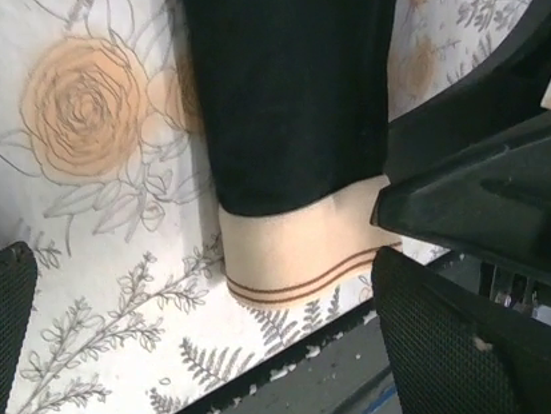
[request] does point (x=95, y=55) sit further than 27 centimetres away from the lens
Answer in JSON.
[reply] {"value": false}
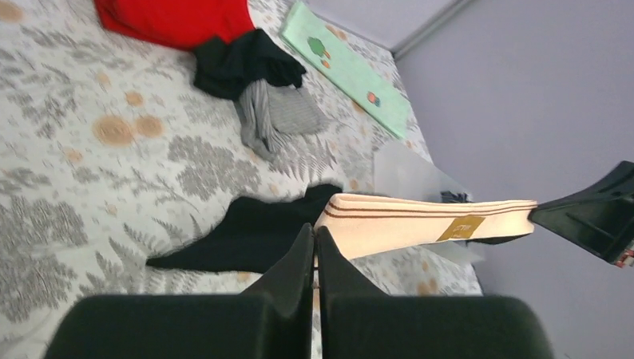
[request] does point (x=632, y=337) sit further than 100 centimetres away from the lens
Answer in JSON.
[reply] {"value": false}
